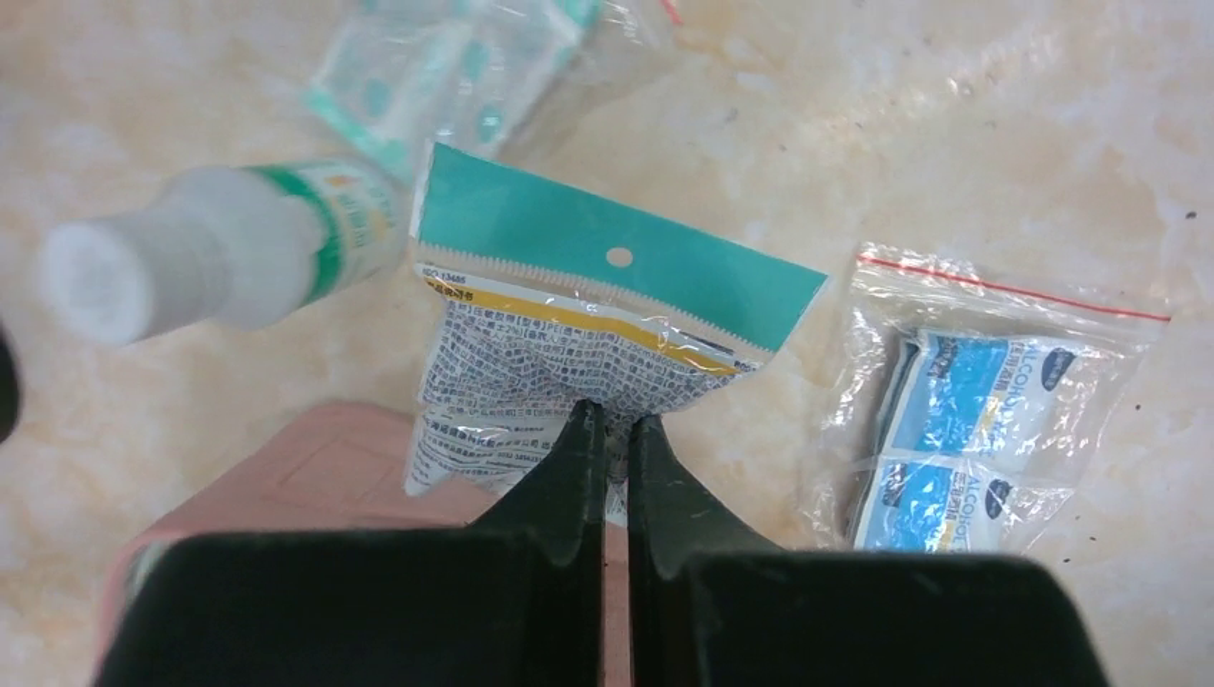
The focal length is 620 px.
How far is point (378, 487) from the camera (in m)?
0.202
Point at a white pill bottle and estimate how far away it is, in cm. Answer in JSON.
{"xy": [255, 239], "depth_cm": 15.7}
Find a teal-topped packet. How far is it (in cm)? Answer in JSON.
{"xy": [622, 311], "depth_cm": 12.2}
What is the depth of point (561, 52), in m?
0.188
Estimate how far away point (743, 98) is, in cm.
19.0
